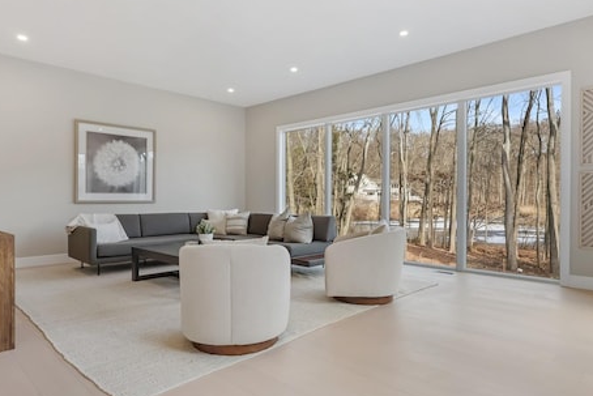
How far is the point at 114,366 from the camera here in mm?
2153

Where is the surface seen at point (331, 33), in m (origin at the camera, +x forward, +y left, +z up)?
(4.45, -0.41, 1.93)

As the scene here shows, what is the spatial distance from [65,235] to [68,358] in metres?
3.88

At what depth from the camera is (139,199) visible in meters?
6.29

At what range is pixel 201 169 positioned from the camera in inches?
285

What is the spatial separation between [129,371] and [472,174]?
459 centimetres

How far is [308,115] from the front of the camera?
6.89 meters

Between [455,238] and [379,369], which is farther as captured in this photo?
[455,238]

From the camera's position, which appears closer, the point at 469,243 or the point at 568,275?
the point at 568,275

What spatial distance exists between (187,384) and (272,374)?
46 centimetres

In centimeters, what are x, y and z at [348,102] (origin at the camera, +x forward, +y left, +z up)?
(633, -87, 160)

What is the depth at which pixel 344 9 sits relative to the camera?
390 centimetres

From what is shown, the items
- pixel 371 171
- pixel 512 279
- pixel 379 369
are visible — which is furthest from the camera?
pixel 371 171

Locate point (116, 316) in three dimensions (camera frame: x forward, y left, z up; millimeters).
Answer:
(3027, 1455, -963)

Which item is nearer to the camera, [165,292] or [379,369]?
[379,369]

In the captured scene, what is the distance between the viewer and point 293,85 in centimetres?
654

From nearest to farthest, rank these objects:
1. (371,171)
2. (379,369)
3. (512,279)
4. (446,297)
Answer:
(379,369) → (446,297) → (512,279) → (371,171)

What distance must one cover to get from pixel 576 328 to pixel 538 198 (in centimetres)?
208

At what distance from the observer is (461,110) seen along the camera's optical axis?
5.13m

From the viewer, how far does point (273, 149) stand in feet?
24.5

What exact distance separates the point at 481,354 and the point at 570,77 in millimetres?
3515

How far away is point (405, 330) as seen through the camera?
2831 mm

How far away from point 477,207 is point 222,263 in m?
3.94
